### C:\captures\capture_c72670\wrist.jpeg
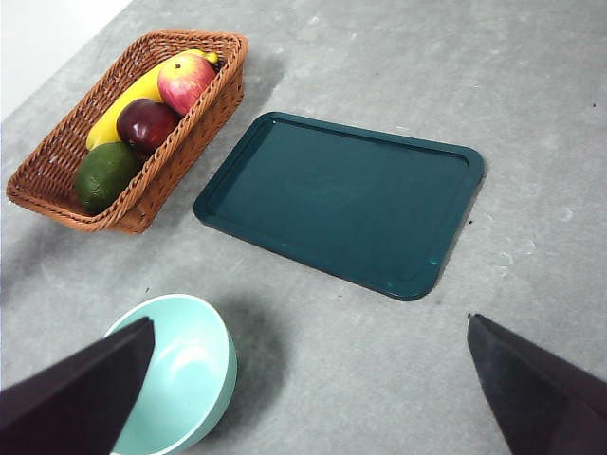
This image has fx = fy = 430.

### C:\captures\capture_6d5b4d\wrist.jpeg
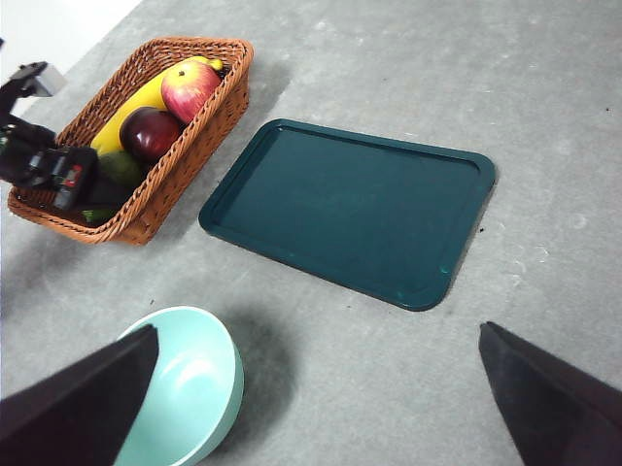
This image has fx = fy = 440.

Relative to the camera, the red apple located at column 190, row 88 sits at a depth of 18.9 inches.
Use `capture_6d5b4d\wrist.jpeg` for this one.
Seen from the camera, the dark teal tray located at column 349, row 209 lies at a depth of 16.3 inches.
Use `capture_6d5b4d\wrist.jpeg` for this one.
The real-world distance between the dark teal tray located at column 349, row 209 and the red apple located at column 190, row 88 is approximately 9.0 inches.
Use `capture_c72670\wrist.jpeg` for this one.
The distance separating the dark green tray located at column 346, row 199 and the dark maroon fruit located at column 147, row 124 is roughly 9.3 inches.
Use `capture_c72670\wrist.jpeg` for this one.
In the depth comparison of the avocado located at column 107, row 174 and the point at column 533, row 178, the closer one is the point at column 533, row 178.
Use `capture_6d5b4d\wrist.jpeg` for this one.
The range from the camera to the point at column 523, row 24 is 19.3 inches.
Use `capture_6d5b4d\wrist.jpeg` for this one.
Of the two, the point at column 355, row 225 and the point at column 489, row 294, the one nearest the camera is the point at column 489, row 294.
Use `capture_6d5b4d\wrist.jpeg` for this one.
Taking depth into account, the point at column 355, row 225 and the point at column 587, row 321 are 7.6 inches apart.
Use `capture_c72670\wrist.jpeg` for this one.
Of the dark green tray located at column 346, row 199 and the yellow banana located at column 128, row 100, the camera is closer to the dark green tray.
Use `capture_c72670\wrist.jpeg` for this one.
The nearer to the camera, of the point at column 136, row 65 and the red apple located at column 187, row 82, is the red apple located at column 187, row 82.
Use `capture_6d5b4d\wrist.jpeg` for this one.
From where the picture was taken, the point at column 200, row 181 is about 19.7 inches away.
